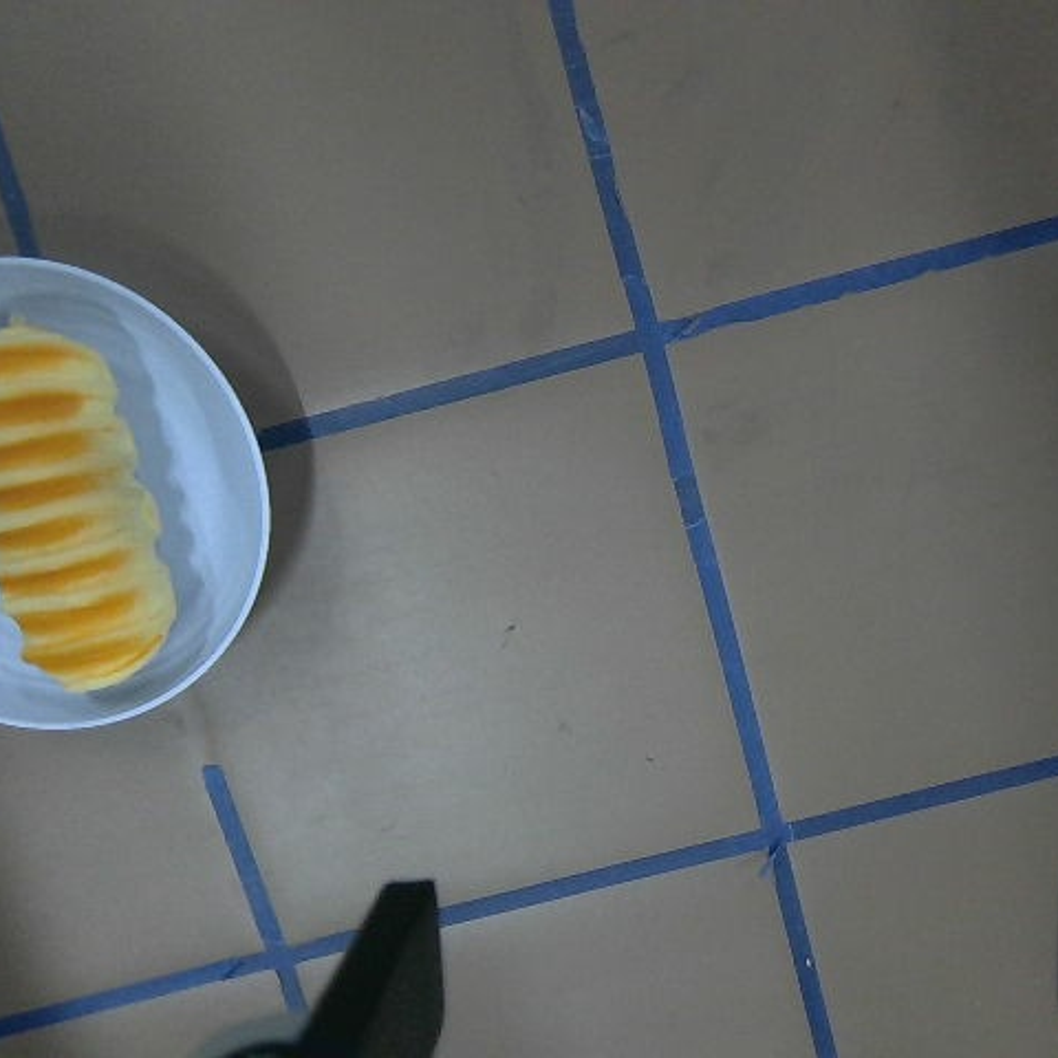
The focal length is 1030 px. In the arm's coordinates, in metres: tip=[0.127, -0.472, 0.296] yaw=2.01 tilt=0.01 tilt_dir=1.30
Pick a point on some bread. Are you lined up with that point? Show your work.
Bread: at (69, 516)
Spot straight below the gripper: (689, 575)
Offset right in the image ≈ -0.251 m
Offset up in the image ≈ 0.038 m
Image right, in the arm's axes = (cos(yaw), sin(yaw)) = (cos(2.01), sin(2.01)) = (-0.425, 0.905)
Image up, in the arm's axes = (-sin(yaw), cos(yaw)) = (-0.905, -0.425)
Move = offset right × image right + offset up × image up = -0.251 × (-0.425, 0.905) + 0.038 × (-0.905, -0.425) = (0.072, -0.243) m
Goal = tip + move = (0.127, -0.472) + (0.072, -0.243) = (0.199, -0.715) m
Distance to move = √(0.072² + (-0.243)²) = 0.253 m
Lined up (within 0.02 m)? 0.253 ≥ 0.02, so no
